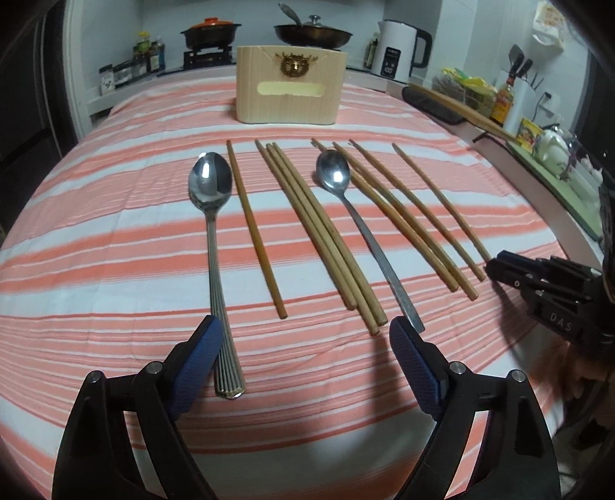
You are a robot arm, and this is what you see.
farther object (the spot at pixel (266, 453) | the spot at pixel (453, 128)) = The spot at pixel (453, 128).
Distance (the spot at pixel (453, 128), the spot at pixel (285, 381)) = 565 mm.
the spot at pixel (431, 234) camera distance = 184 mm.
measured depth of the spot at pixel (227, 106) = 353 mm.
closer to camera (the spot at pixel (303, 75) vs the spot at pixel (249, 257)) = The spot at pixel (249, 257).
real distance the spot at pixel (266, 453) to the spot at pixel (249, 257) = 114 mm.
